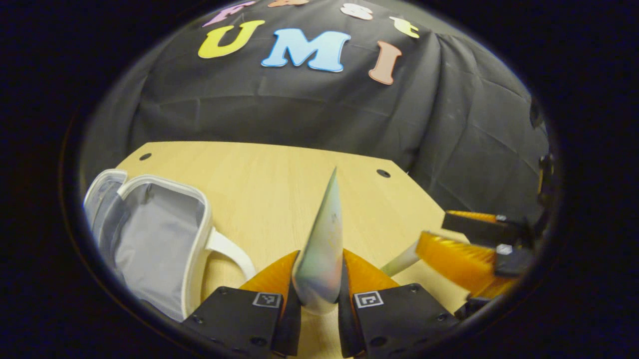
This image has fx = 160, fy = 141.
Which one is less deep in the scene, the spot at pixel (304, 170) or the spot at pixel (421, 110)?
The spot at pixel (304, 170)
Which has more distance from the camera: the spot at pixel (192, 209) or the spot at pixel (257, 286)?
The spot at pixel (192, 209)
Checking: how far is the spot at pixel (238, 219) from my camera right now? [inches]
11.3 inches
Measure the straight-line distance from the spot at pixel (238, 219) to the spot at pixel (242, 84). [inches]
29.2 inches
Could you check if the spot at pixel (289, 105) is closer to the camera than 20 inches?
No
